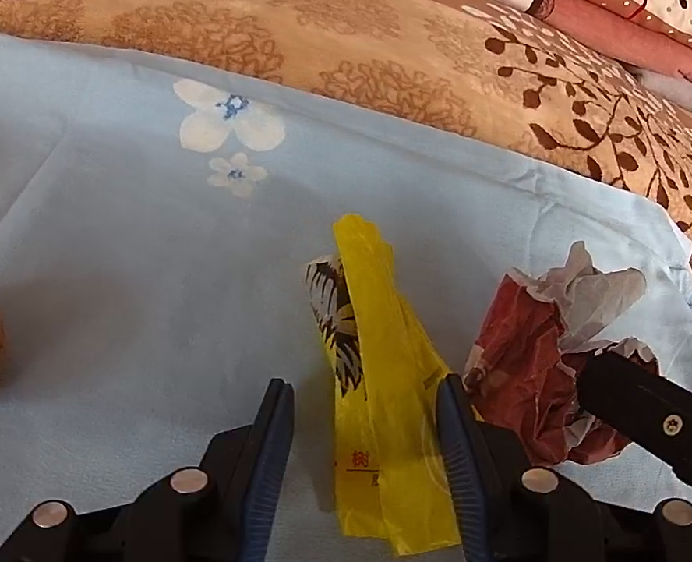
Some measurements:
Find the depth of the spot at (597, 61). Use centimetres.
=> About 44.8 centimetres.
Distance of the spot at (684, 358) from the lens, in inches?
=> About 8.2 inches.
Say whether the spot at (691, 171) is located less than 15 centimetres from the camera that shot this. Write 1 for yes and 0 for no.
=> 0
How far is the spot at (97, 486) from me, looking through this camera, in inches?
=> About 3.9 inches.
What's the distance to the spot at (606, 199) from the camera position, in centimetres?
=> About 25.0 centimetres.
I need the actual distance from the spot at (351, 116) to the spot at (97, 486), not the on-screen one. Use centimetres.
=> About 17.2 centimetres.
